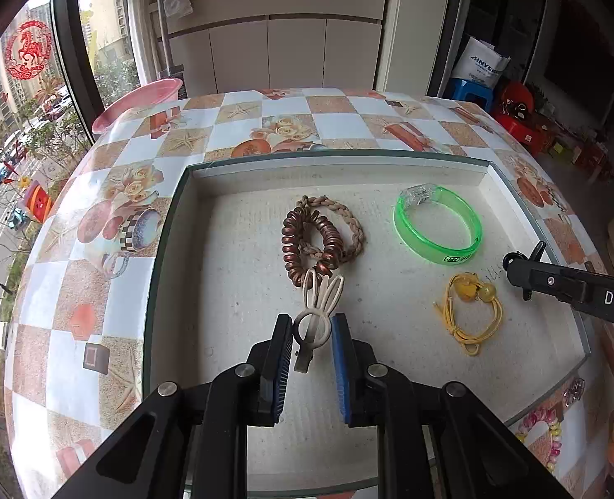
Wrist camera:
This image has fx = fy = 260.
Find the distance between the pink basin seen at (140,101) and the camera.
[A] 0.543 metres
[B] 1.112 metres
[C] 0.379 metres
[D] 0.777 metres
[D] 0.777 metres
The point at (275,331) — depth?
[A] 0.173 metres
[B] 0.290 metres
[C] 0.103 metres
[D] 0.062 metres
[C] 0.103 metres
Which of the two, the point at (142,372) or the point at (177,241), is further from the camera?
[A] the point at (142,372)
[B] the point at (177,241)
[B] the point at (177,241)
Is the point at (193,222) further away from the camera than the point at (328,187)?
[A] No
[B] Yes
[A] No
what is distance of the shallow white-lined tray seen at (243,287) to the camera
[A] 0.157 metres
[B] 0.330 metres
[C] 1.463 metres
[D] 0.695 metres
[A] 0.157 metres
